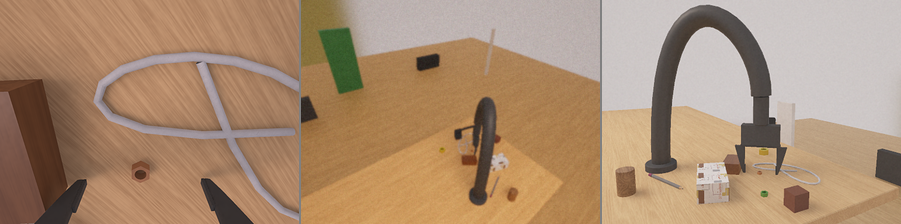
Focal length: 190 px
Q1. Give me the range from the camera to the surface at x=91, y=92. I need it in centimetres.
A1. approximately 12.0 centimeters

Q2. Camera distance of the block at x=27, y=153? I need it in centimetres.
A2. approximately 10.0 centimeters

Q3. Need depth of the nut at x=140, y=176 from the camera. I need it in centimetres.
A3. approximately 14.0 centimeters

Q4. How far back from the lens is the surface at x=73, y=27? I need it in centimetres.
A4. approximately 10.7 centimeters

Q5. i need the depth for the surface at x=149, y=39
I need it in centimetres.
A5. approximately 11.0 centimeters

